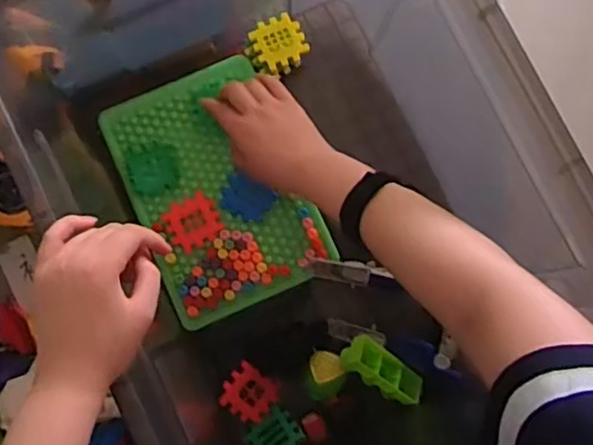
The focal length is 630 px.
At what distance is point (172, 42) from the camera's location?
2.156ft

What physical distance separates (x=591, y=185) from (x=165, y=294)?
40.1 centimetres

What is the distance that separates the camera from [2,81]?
0.528m

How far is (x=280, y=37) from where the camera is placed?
2.185 ft

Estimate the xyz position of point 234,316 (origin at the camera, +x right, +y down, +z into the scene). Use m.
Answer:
(-0.064, 0.097, 0.650)

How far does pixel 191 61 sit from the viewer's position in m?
0.696

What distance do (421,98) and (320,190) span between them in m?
0.191

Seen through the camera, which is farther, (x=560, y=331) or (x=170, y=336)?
(x=170, y=336)

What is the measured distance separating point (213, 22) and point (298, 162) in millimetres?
209

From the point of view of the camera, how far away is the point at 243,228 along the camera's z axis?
0.650 meters

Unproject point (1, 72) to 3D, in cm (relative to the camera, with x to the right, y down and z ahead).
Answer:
(-24.5, -12.4, 52.6)

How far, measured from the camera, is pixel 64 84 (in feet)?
2.009

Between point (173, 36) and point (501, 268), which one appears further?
point (173, 36)

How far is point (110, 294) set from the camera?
40.7 centimetres

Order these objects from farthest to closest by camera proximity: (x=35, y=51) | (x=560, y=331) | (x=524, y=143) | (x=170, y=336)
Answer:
1. (x=170, y=336)
2. (x=35, y=51)
3. (x=524, y=143)
4. (x=560, y=331)

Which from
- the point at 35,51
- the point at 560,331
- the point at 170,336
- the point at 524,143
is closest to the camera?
the point at 560,331

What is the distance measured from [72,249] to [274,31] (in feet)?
1.164

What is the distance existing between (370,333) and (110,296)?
0.293m

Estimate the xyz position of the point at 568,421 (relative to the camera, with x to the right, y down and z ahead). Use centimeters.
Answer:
(15.2, 11.1, 35.4)

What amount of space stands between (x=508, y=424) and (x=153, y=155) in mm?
429

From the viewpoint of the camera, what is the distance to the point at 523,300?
40.3 cm

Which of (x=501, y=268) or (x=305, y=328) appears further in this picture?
(x=305, y=328)

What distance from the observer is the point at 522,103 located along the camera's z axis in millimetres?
488
